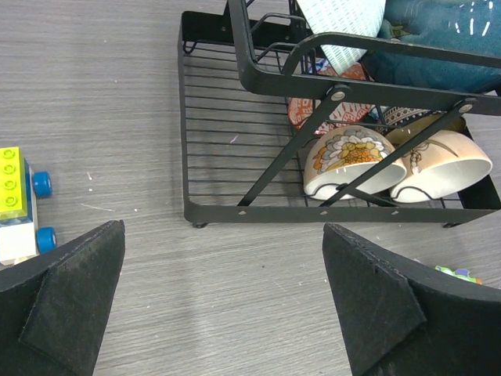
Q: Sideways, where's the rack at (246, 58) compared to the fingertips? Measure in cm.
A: right: 1.2 cm
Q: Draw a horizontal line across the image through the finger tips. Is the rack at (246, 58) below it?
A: no
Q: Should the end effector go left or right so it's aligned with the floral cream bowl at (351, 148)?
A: right
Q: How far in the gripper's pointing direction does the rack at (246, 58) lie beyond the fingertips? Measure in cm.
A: roughly 9.2 cm
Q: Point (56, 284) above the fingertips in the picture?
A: no
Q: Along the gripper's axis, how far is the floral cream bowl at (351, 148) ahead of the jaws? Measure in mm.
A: roughly 180 mm
